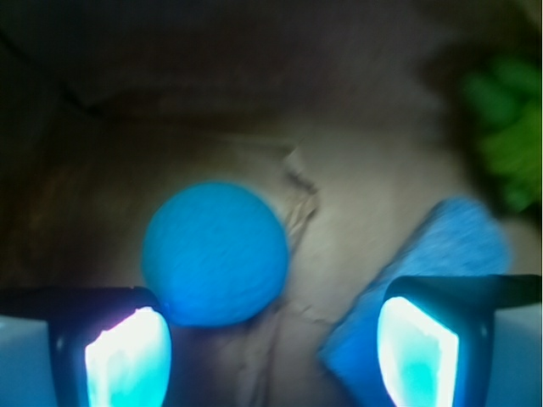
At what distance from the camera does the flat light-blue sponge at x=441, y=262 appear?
approx. 7.9 centimetres

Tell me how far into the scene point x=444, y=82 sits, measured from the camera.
approx. 9.2 centimetres

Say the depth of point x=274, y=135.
approx. 10.9 centimetres

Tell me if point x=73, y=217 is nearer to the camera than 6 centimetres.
nope

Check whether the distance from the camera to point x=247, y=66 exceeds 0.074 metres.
yep

